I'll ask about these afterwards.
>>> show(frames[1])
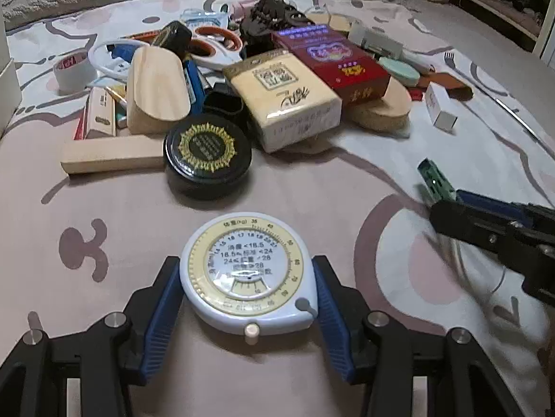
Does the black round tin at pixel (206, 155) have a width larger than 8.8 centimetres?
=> No.
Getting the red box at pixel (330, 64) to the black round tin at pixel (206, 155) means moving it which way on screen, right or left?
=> Left.
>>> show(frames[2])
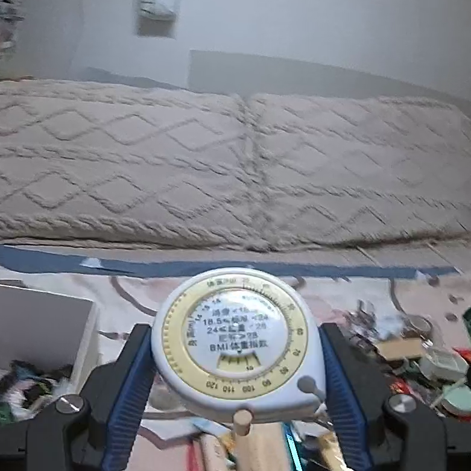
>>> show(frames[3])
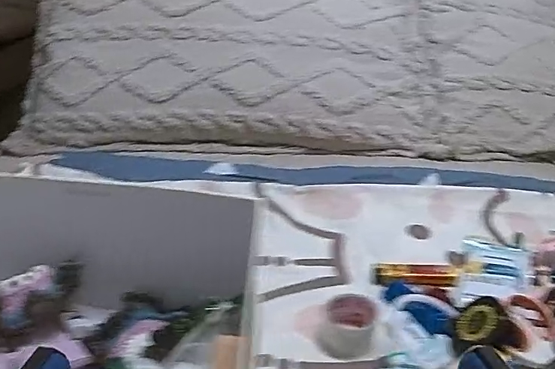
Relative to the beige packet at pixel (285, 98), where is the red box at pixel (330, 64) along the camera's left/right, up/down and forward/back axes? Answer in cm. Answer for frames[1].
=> Right 3.7 centimetres, then up 3.4 centimetres, then forward 2.2 centimetres.
